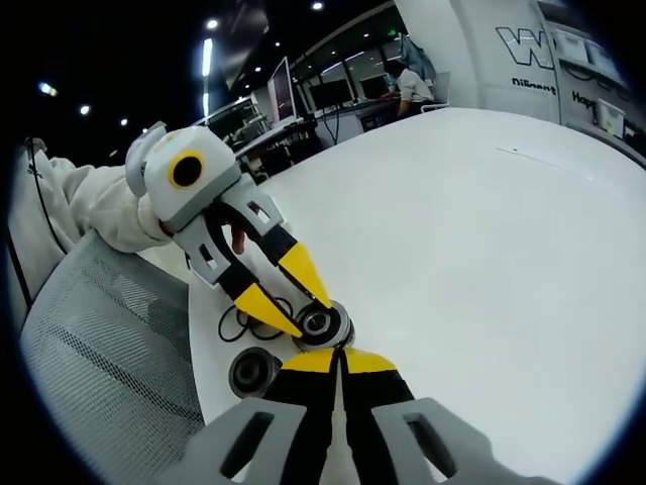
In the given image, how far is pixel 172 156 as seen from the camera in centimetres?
10.2

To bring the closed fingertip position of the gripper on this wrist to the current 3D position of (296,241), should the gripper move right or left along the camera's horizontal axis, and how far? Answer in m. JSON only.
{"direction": "left", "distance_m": 0.029}

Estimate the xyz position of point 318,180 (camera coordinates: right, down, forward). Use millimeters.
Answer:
(-27, -133, 405)

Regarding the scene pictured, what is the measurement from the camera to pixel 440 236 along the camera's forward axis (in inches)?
7.20

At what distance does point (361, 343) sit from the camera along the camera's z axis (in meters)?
0.13

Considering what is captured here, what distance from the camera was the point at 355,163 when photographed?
1.357 ft

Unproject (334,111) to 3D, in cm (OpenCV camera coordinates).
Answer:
(2.9, -154.2, 207.1)

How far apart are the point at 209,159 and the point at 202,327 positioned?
17.7 cm

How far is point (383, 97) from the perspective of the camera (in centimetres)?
190.2

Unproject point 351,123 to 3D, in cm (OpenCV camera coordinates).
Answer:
(19.1, -120.4, 182.2)

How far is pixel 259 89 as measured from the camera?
3820 millimetres

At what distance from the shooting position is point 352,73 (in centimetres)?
301.6

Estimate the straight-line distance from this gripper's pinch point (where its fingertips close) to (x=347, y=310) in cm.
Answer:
3.8

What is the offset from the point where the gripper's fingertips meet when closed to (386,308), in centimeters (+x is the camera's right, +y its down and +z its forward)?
(3.5, -1.8, 2.3)

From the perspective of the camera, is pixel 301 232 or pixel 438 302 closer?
pixel 438 302

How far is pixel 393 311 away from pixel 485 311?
68 millimetres

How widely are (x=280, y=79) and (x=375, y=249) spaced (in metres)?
0.76

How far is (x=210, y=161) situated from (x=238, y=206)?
0.143ft

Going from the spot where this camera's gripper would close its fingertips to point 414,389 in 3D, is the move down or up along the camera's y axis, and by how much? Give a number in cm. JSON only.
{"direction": "down", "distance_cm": 2.0}

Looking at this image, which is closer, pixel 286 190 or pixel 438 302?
pixel 438 302

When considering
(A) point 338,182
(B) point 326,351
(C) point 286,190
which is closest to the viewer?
(B) point 326,351

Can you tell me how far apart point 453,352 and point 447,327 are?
1.8cm

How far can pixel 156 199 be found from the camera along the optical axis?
11.1 cm

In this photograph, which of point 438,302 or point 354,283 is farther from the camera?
point 354,283

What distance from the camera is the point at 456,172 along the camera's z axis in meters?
0.26

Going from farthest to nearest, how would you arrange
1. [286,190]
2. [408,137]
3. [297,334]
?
1. [408,137]
2. [286,190]
3. [297,334]

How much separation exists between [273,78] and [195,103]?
4.40 m
